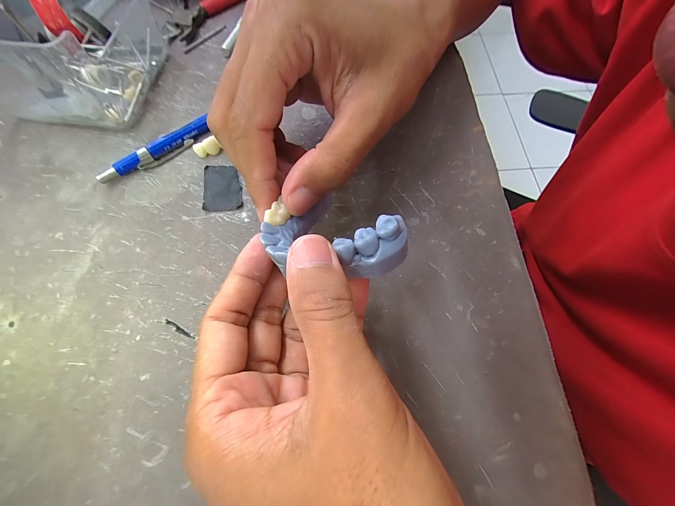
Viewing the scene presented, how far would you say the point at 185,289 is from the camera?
0.162 m

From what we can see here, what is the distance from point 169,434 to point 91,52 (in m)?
0.257

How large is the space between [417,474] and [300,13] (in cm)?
14.9

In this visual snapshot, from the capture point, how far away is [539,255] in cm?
30.2

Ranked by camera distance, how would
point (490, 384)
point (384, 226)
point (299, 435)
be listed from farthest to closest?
point (490, 384), point (384, 226), point (299, 435)

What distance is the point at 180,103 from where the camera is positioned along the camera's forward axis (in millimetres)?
210

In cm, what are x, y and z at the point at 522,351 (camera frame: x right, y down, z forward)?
(9.8, 5.2, 15.4)

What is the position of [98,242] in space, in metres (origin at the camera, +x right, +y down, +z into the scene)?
(-0.139, -0.006, 0.171)

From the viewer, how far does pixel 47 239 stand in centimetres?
17.0

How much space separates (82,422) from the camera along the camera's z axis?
0.451ft

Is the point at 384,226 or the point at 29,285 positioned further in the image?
the point at 29,285

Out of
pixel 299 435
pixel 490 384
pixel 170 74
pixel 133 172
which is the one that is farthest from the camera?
pixel 170 74

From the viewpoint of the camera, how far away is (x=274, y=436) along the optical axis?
8.5cm

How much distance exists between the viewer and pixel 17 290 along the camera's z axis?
0.159m

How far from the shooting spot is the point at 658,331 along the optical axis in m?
0.178

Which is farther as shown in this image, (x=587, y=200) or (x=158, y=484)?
(x=587, y=200)

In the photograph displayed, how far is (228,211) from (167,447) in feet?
0.408

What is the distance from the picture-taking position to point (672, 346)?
0.170 metres

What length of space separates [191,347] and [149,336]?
0.023 meters

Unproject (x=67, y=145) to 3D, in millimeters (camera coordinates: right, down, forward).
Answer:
(-179, -72, 194)

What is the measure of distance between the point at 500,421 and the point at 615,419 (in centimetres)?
11.6

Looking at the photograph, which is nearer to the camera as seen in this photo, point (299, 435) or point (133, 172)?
point (299, 435)

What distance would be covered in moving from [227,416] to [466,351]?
12.0cm
